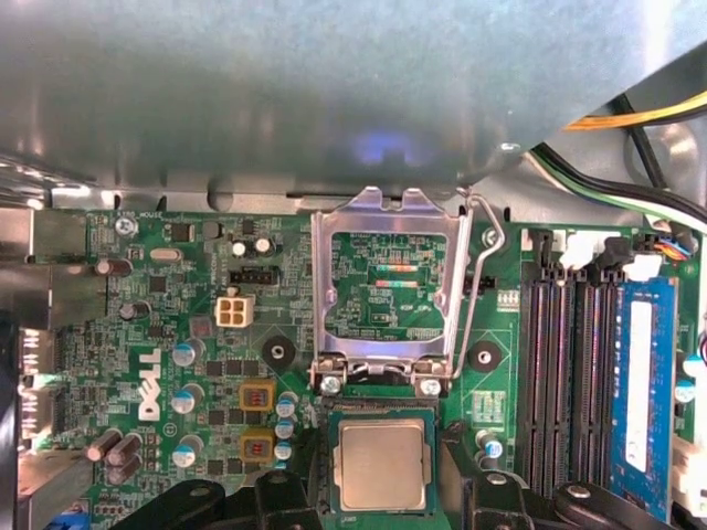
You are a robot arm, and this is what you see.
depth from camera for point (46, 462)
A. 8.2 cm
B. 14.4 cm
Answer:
B.
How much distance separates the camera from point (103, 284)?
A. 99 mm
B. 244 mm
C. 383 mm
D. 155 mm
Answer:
D.
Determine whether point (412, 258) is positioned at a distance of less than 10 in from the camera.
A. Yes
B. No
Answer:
A.
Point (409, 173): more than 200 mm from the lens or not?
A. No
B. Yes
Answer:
A.
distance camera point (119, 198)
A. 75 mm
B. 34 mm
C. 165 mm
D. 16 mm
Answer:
C.
